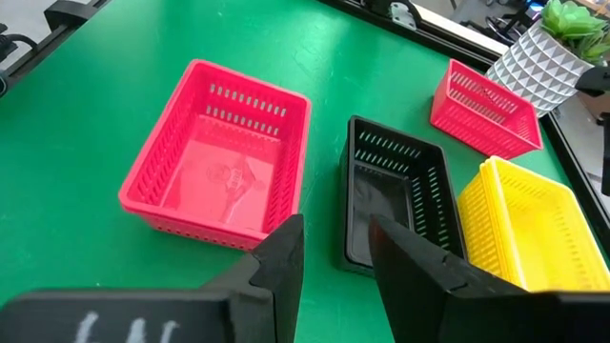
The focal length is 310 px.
Depth to the spot at pixel column 527, row 217, please.
Options: 200.2 cm | 36.8 cm | 113.8 cm | 64.7 cm
36.8 cm
Estimate the camera's range to the spot at pixel column 91, row 272.
Options: 21.1 cm | 13.2 cm
21.1 cm
Is the spot at pixel column 274, row 103 located more distant from the camera compared to the spot at pixel column 146, row 327?
Options: Yes | No
Yes
What distance is there between the spot at pixel column 527, row 217 and the spot at pixel column 274, row 103?
Options: 32.8 cm | 7.4 cm | 15.6 cm | 3.5 cm
32.8 cm
So which is further, the spot at pixel column 169, row 203 or the spot at pixel column 376, row 253?
Options: the spot at pixel column 376, row 253 | the spot at pixel column 169, row 203
the spot at pixel column 169, row 203
